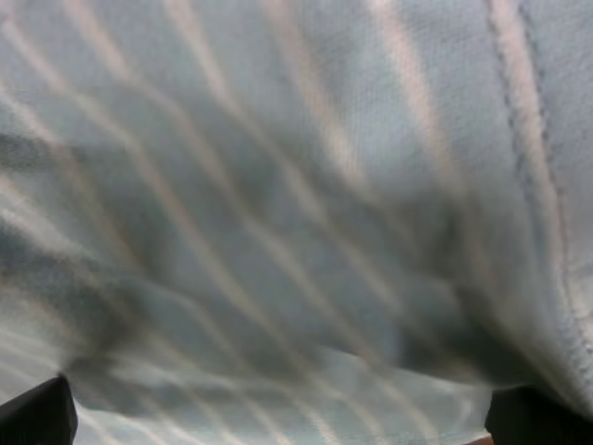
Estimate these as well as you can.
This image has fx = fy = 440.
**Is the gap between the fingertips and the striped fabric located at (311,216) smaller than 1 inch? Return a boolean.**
false

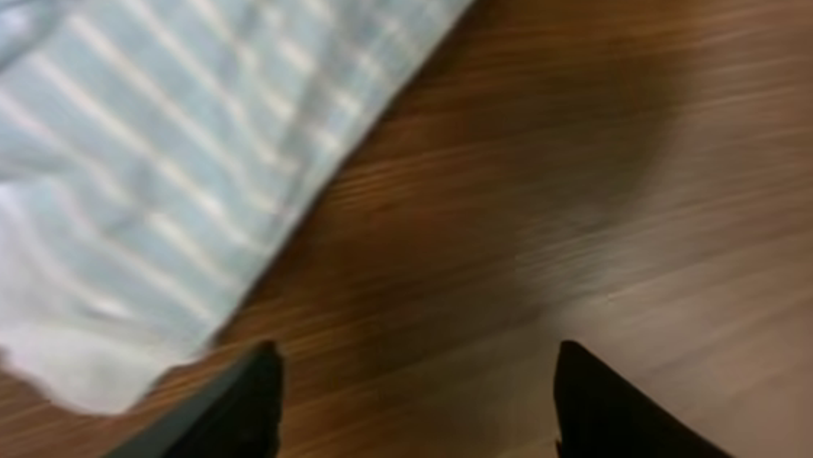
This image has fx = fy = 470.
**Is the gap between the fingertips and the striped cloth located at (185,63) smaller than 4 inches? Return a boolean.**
true

